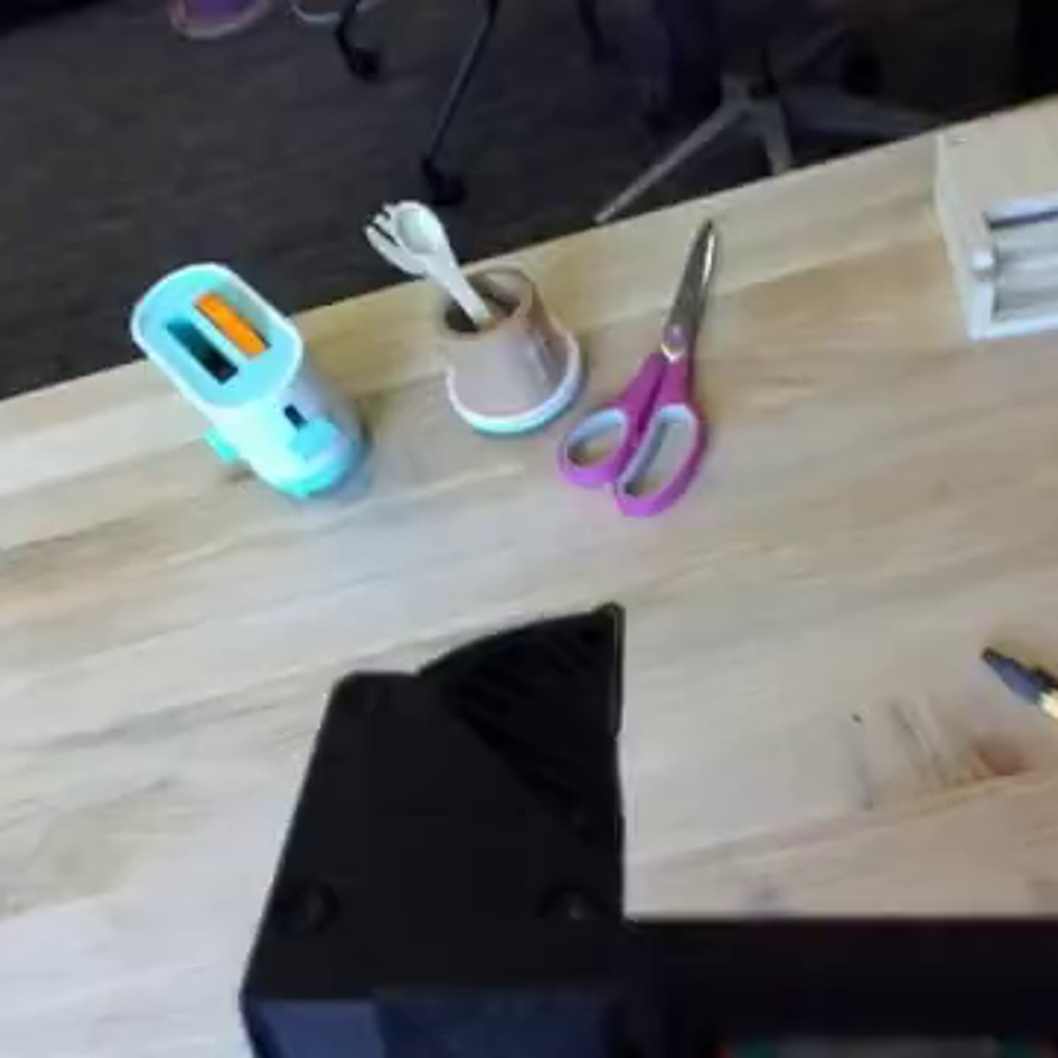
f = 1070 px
Is the small blue toy toaster small enough across to fit a 95 millimetres opening? Yes or no?
Answer:
Yes
The small blue toy toaster length? Roughly is fine. Say it as you would aloud.
Answer:
One hundred forty-nine millimetres
distance from camera to the fork? Roughly is fine. Say it as you would aloud.
Answer:
Five hundred fifty millimetres
